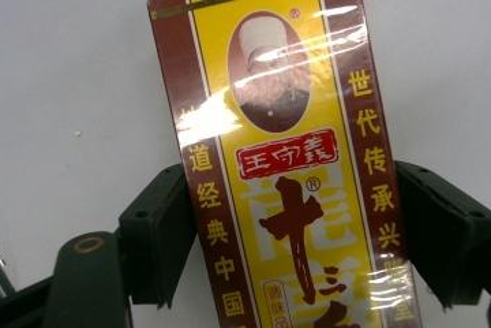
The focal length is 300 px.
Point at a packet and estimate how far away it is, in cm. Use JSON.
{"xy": [268, 64], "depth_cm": 8.0}
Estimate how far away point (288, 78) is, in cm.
8.0
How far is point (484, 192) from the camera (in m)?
0.106
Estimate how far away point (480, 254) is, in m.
0.061
